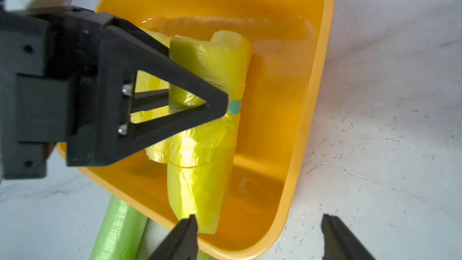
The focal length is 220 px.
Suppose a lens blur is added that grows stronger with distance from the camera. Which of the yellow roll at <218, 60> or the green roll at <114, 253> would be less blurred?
the yellow roll
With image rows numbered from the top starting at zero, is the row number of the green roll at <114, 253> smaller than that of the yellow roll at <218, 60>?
no
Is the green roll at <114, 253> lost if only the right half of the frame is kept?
yes
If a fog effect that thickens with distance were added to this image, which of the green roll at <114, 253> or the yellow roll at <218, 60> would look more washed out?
the green roll
